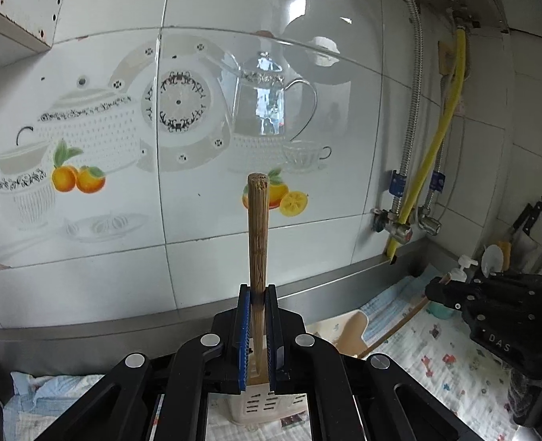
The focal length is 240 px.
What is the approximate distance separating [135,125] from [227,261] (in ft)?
0.691

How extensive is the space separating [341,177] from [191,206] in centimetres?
22.5

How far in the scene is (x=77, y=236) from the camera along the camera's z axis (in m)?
0.216

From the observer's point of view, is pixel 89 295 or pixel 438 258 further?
pixel 438 258

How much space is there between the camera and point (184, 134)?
0.237 m

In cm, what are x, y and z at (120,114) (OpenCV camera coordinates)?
(-15.0, -10.9, 19.5)

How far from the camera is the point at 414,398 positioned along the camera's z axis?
45 mm

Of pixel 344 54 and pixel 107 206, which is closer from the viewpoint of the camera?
pixel 107 206

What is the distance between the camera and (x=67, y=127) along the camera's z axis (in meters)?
0.169

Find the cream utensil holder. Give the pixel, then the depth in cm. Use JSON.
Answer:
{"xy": [268, 404], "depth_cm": 23.5}

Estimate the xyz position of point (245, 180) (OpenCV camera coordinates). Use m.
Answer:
(-0.031, -0.049, 0.293)

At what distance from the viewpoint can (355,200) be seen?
40.0 centimetres

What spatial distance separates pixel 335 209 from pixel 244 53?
267 mm

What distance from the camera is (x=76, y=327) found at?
0.242 meters

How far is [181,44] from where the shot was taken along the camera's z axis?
0.633ft

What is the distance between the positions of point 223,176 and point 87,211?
0.538ft

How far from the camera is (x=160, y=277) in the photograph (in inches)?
11.37

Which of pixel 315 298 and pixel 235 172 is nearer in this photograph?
pixel 235 172
